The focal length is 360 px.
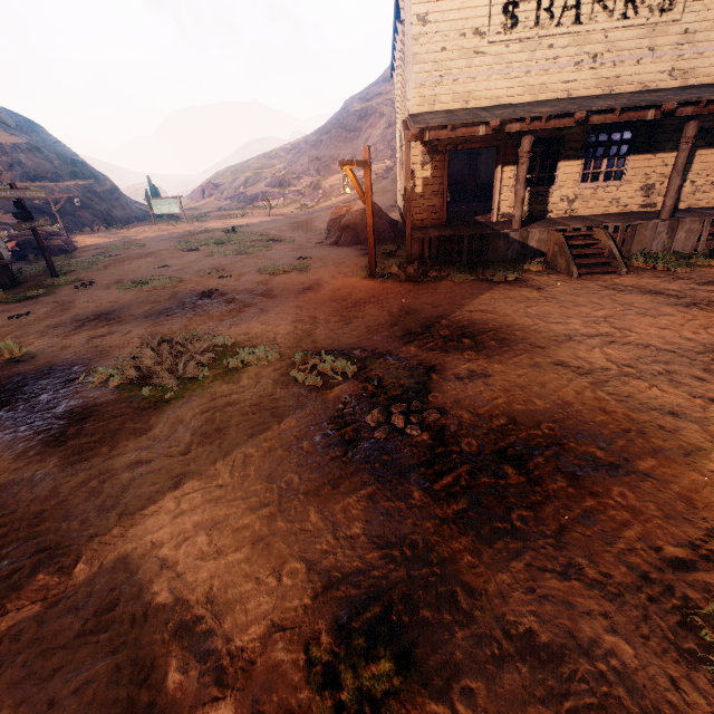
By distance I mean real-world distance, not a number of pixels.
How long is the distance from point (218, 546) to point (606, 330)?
673 centimetres

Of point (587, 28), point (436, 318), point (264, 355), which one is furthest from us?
point (587, 28)

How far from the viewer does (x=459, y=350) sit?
6.02 m

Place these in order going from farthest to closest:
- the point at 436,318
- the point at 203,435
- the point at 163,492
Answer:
the point at 436,318
the point at 203,435
the point at 163,492

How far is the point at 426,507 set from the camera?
329 cm

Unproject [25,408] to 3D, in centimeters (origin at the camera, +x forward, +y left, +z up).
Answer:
(522, 485, -76)

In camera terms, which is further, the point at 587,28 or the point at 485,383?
the point at 587,28

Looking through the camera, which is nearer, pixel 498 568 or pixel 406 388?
pixel 498 568

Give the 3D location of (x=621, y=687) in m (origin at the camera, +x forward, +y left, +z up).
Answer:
(2.06, -1.53, -1.91)

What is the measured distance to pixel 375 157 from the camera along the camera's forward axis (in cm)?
3866

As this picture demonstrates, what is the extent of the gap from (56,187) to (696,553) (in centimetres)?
3881

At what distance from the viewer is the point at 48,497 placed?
3.69 meters

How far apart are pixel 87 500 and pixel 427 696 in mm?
3556

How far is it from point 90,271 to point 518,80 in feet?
53.1

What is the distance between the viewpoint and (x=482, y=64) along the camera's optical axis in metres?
10.1

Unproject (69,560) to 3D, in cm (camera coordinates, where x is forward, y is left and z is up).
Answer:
(308, 248, -175)

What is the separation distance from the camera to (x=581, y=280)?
8.84 m

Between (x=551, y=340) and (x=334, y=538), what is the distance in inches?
196

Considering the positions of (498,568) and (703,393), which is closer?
(498,568)

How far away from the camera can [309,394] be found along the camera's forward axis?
5.16 metres

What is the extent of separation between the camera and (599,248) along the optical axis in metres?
9.66

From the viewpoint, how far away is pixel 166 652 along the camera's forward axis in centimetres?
241

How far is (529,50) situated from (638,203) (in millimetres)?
5747
